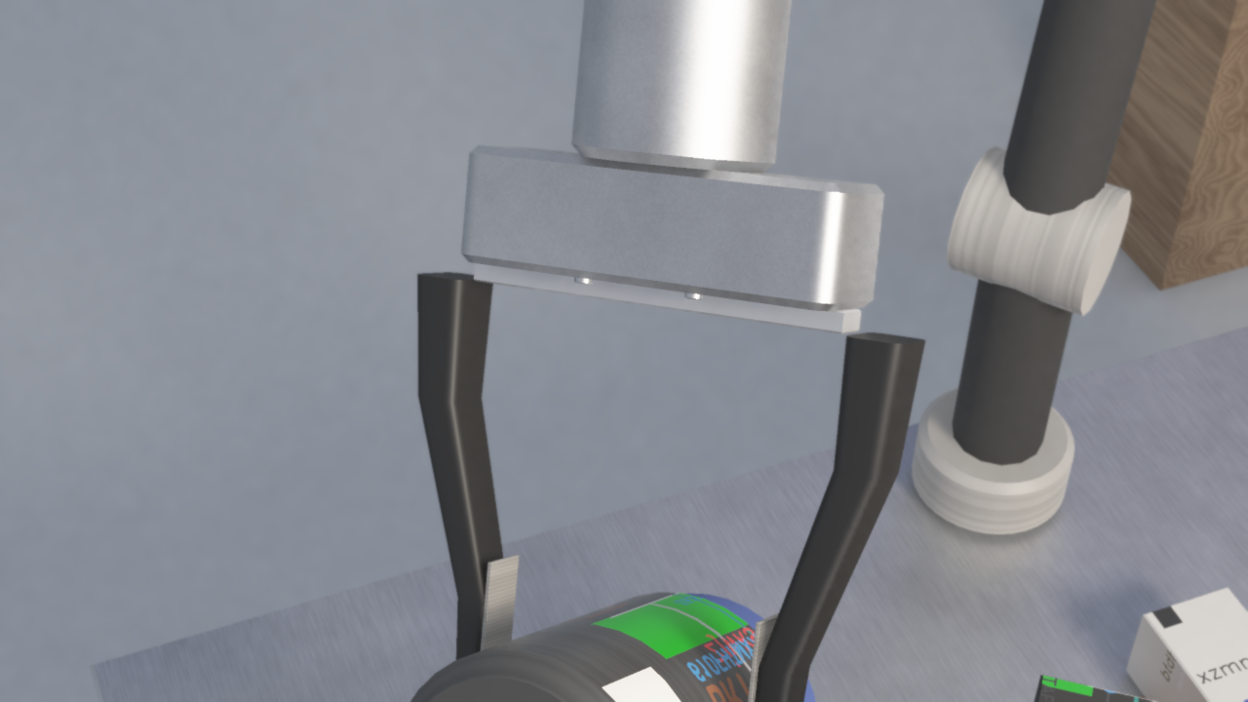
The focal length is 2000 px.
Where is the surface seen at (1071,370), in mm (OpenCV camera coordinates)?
(469, 21, 2094)

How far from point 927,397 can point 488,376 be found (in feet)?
1.491

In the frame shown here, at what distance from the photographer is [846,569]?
52.9cm

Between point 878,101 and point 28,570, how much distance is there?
1153mm

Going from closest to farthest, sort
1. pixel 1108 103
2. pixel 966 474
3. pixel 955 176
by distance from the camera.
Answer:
pixel 1108 103, pixel 966 474, pixel 955 176

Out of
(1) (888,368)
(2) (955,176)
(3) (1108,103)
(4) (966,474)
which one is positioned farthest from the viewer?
(2) (955,176)

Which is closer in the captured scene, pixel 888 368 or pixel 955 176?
pixel 888 368

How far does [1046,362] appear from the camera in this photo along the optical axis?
0.888m

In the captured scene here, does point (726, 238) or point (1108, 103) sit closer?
point (726, 238)

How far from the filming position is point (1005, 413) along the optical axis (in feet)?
2.978

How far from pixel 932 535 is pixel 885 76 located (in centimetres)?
159.8

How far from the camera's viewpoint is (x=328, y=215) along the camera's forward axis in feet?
7.416

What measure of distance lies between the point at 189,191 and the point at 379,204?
0.220m

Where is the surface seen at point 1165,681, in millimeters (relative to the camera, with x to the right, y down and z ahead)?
(232, 141, 855)

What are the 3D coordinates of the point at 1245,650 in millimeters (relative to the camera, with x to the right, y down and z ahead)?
(263, 127, 845)

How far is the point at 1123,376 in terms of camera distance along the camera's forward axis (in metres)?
1.025

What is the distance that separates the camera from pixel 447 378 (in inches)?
22.67

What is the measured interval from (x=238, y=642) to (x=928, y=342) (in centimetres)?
133.4

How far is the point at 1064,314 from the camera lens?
87.3cm

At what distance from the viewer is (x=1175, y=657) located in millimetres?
843

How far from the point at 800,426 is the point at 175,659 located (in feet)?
3.959

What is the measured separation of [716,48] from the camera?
51.7 cm
